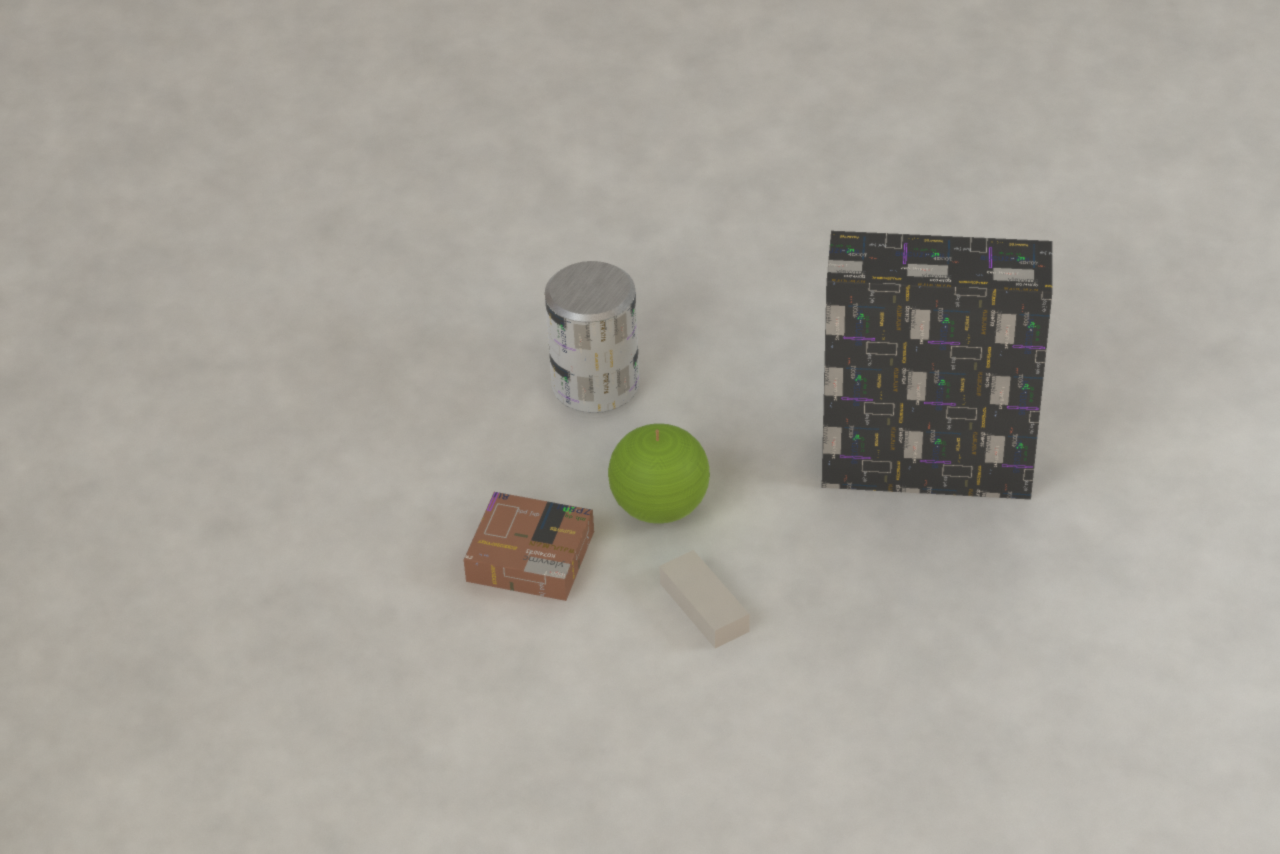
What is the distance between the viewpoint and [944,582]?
203.1 centimetres

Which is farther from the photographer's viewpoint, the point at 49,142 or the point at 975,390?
the point at 49,142

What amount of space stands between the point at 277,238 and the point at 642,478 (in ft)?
1.65

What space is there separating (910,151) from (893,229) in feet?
0.37

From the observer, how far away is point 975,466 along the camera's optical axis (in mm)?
2072

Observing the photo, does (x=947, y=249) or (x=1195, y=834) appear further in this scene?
(x=947, y=249)

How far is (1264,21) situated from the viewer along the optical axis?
254.1 cm

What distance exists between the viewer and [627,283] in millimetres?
2128

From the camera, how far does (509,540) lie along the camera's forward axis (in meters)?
2.04

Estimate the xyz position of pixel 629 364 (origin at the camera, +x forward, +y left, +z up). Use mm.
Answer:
(2156, 9, 52)

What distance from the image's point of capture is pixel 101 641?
6.613 feet

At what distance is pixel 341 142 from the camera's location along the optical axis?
8.043ft

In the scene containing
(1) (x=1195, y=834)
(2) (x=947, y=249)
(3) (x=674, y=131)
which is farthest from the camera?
(3) (x=674, y=131)

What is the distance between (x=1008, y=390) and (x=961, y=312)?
0.09 metres

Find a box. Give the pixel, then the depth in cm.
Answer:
(934, 363), 199.9 cm

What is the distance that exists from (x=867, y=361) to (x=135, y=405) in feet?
2.07

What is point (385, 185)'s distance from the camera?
2404 mm

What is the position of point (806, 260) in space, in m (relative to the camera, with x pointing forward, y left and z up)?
(2.309, -0.147, 0.147)
